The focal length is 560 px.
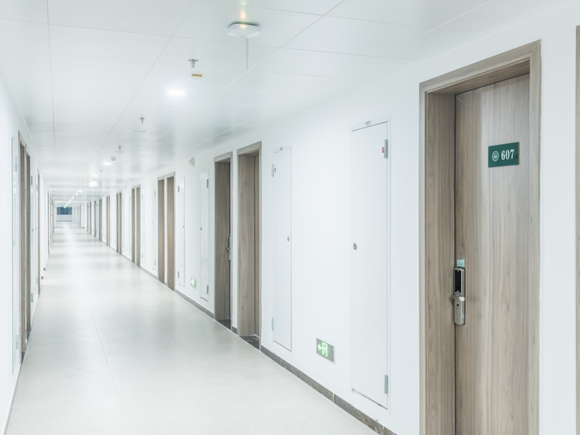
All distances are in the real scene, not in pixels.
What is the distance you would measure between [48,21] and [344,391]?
11.4ft

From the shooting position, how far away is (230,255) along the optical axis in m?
8.28

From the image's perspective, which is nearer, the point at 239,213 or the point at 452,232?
the point at 452,232

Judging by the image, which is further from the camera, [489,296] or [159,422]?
[159,422]

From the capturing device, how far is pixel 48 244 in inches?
767

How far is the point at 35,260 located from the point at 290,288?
5.15m

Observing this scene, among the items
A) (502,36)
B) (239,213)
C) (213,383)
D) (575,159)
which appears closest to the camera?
(575,159)

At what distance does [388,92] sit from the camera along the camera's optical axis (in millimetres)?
4074

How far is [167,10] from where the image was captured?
8.99 feet

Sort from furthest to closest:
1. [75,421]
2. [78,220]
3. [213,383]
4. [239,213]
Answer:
[78,220]
[239,213]
[213,383]
[75,421]

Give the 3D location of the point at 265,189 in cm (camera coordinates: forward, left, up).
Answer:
(643, 28, 32)

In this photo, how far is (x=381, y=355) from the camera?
417 centimetres

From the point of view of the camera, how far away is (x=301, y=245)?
5529 millimetres

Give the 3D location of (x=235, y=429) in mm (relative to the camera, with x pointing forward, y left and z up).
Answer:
(4152, 403, -1563)

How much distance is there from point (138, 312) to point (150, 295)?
184 cm

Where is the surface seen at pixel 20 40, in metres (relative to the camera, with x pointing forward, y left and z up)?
(3.23, 1.55, 1.02)

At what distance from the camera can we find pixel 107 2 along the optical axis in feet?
8.59

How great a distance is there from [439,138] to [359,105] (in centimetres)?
100

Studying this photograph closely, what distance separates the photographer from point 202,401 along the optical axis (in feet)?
15.6

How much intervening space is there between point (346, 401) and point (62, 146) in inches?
242

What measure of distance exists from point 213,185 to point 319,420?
15.4 feet

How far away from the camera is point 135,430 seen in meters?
4.10

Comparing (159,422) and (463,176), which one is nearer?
(463,176)
